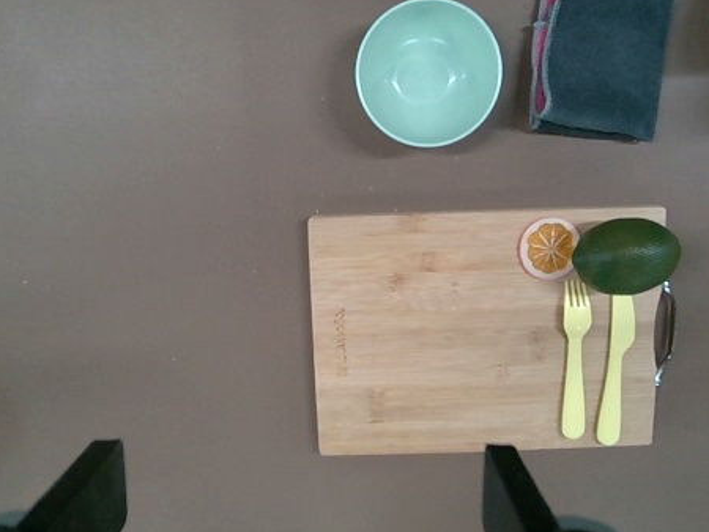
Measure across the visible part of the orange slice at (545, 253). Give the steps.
Actual size: about 5.7 cm
Opposite edges: (541, 278), (553, 218)
Size in the image = sqrt((553 - 541)^2 + (278 - 218)^2) = 61 px
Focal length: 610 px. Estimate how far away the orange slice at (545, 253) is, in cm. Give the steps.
Depth = focal length * actual size / size in the image = 610 * 5.7 / 61 = 57.0 cm
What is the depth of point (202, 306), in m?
0.592
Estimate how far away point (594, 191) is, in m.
0.568
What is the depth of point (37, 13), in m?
0.549
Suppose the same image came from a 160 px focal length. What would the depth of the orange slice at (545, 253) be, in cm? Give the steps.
Depth = focal length * actual size / size in the image = 160 * 5.7 / 61 = 15.0 cm
